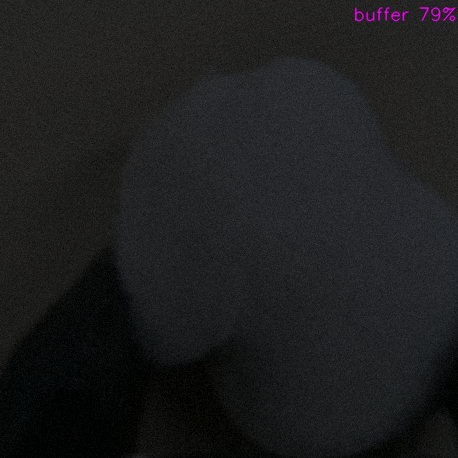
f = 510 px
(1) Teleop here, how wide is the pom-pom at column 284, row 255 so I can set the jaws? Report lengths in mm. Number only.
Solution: 49
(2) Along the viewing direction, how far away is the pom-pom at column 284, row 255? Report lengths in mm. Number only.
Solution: 67
